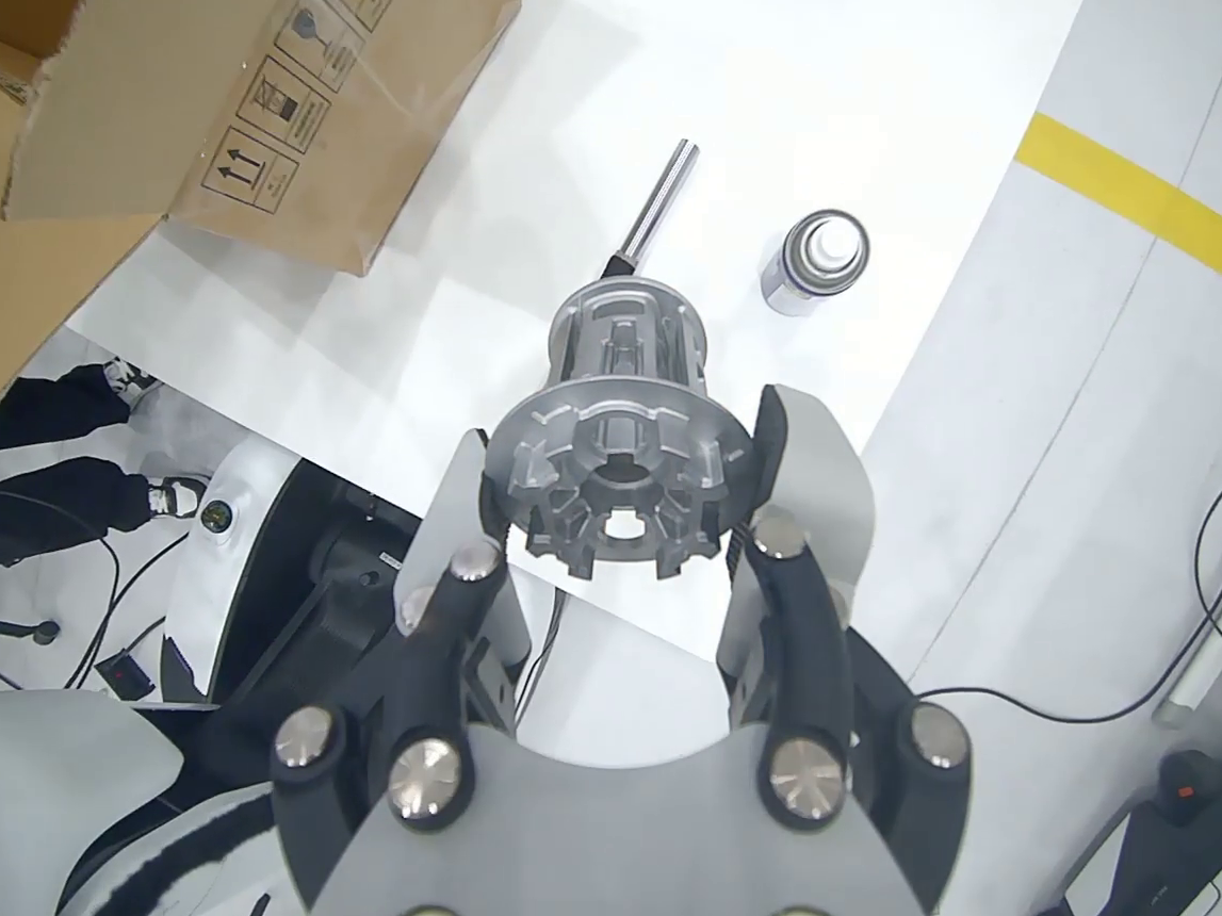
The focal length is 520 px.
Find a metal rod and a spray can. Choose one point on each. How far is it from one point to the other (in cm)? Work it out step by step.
Metal rod: pixel (687, 152), depth ≈ 35.6 cm
Spray can: pixel (820, 258), depth ≈ 26.3 cm
Difference in the image plane ≈ 11.9 cm
Depth difference = 35.6 - 26.3 = 9.3 cm
Total distance = √(difference in the image plane² + depth difference²) = √(11.9² + 9.3²) = 15.1 cm
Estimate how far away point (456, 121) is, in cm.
37.8
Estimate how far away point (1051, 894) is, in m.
0.94
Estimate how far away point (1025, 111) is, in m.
0.34
